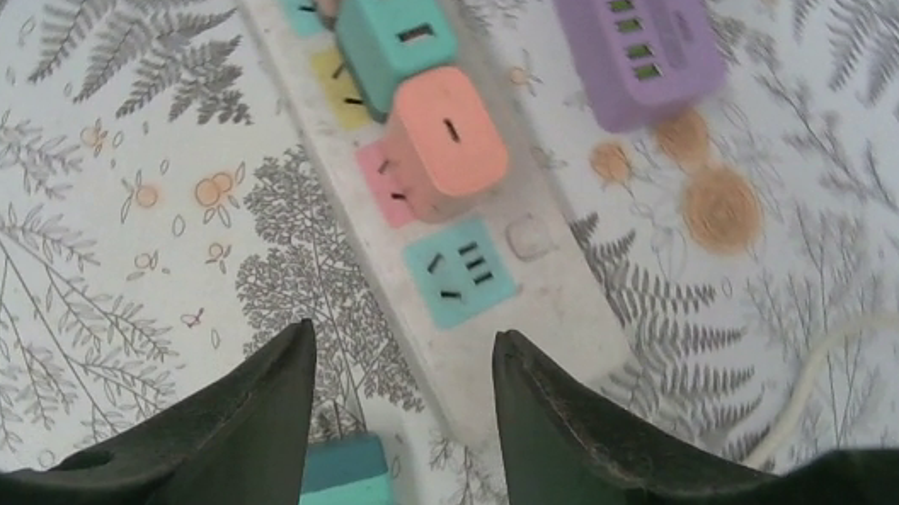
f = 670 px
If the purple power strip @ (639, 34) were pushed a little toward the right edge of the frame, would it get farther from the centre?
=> yes
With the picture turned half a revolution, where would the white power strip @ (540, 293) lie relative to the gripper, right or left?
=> left
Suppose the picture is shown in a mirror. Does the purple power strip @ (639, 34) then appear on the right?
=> no
